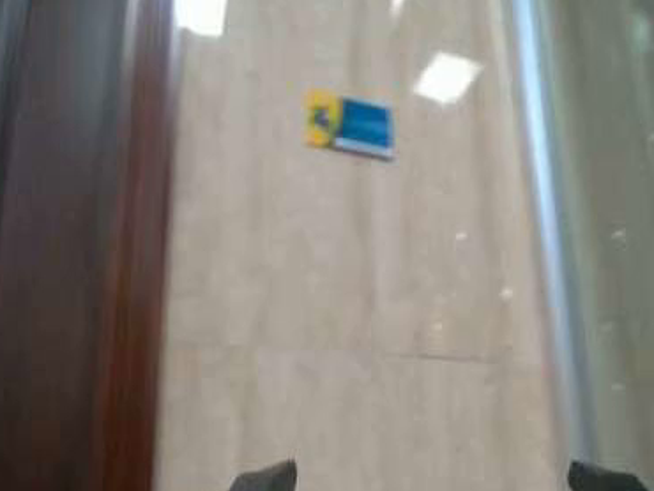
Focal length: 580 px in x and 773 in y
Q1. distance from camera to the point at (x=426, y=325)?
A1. 29in

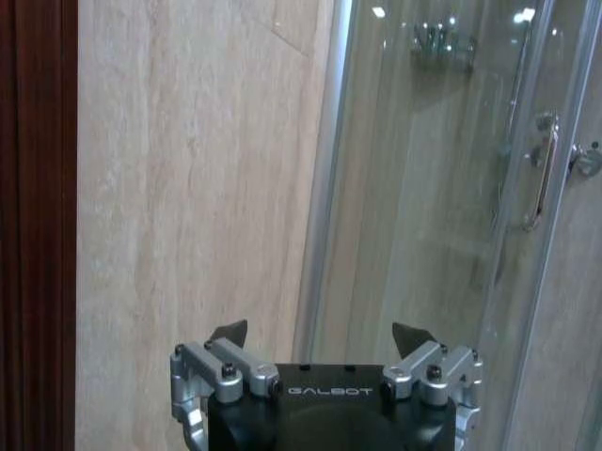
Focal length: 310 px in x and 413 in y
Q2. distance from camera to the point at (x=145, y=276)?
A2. 16in

